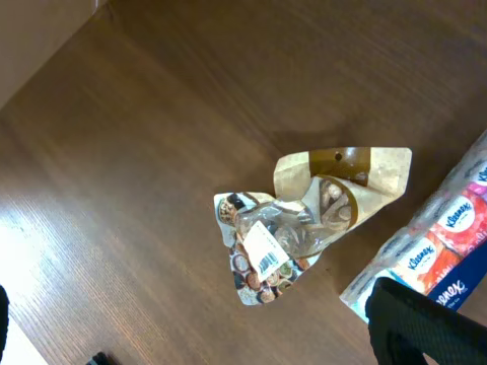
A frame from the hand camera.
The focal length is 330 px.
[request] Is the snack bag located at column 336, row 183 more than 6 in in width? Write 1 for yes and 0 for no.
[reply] 0
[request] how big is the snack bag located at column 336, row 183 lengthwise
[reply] around 8.1 in
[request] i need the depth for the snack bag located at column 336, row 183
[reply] around 13.8 in
